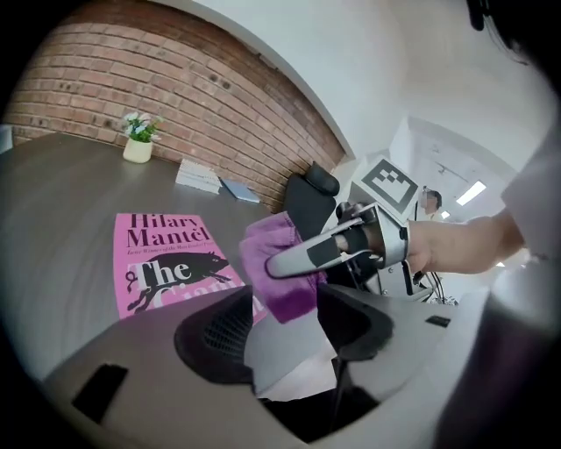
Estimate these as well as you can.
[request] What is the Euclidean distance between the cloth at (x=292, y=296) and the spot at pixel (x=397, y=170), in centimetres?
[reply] 18.0
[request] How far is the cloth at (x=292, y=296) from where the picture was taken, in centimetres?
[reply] 12.6
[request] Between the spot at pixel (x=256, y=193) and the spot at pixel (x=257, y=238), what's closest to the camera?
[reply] spot at pixel (x=257, y=238)
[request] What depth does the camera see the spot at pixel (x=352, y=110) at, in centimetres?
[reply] 68.7
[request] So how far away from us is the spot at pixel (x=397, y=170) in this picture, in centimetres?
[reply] 11.6
